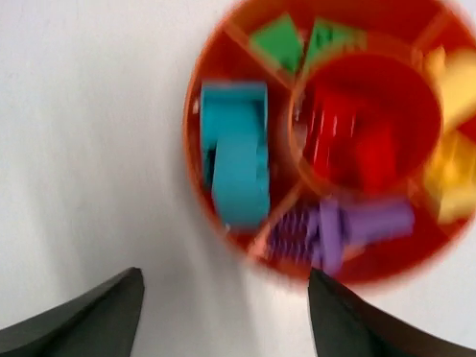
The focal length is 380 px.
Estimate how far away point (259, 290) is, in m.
0.273
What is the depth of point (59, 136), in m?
0.254
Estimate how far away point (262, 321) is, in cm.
27.5
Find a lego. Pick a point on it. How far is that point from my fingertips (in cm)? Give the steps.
Where the fingertips would meet: pixel (225, 277), depth: about 14.9 cm
Lego: pixel (277, 41), depth: about 19.3 cm
Forward = object depth - fingertip depth = 19.3 - 14.9 = 4.4 cm
Right of the fingertips: about 2.5 cm
Down from the fingertips: about -11.6 cm
Total distance = sqrt(forward^2 + right^2 + down^2) = sqrt(4.4^2 + 2.5^2 + (-11.6)^2) = 12.7 cm
